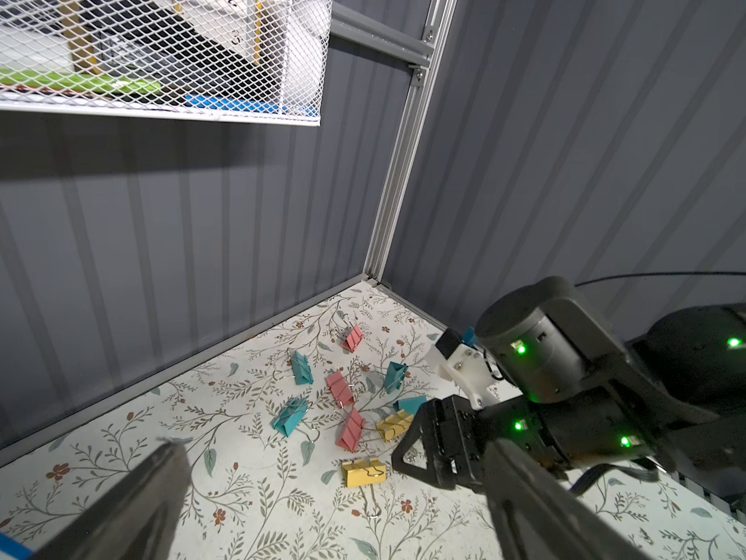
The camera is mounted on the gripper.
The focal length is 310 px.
| the blue clip at x=295, y=409 offset from fingertips along pointing direction (inches) | 9.7 |
| the pale yellow binder clip at x=395, y=424 offset from fingertips along pointing direction (inches) | 9.4 |
| the blue clip at x=295, y=409 lateral displacement from the gripper axis (inches; use signs: + is right) | -1.9 |
| the pale yellow binder clip at x=395, y=424 left-right relation to gripper | right |
